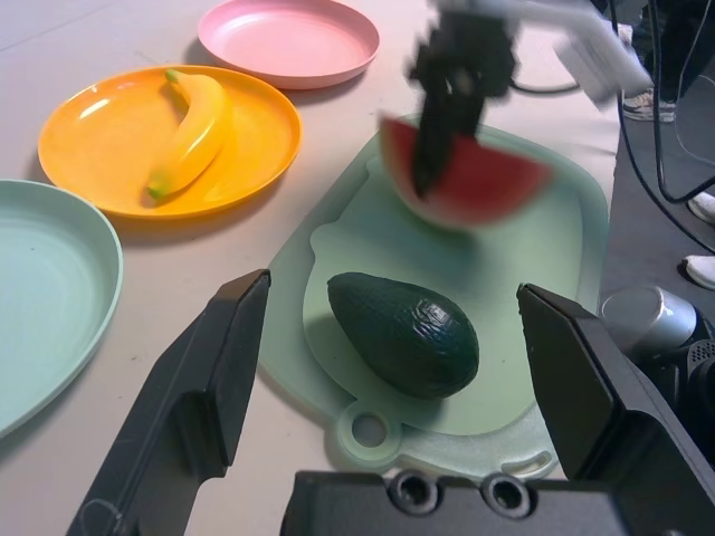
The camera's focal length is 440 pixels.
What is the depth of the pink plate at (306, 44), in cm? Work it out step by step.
Real size ~ 19.1 cm
Edge pixels: (203, 44), (378, 44)
Apparent size = 378 - 203 = 175 px
Distance = focal length * real size / apparent size = 440 * 19.1 / 175 = 48.0 cm
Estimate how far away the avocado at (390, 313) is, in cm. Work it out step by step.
Real size ~ 8.7 cm
Edge pixels: (349, 272), (464, 387)
Apparent size = sqrt((464 - 349)**2 + (387 - 272)**2) = 163 px
Distance = focal length * real size / apparent size = 440 * 8.7 / 163 = 23.5 cm
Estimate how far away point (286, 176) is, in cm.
37.0
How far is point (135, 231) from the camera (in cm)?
32.3
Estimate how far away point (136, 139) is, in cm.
37.7
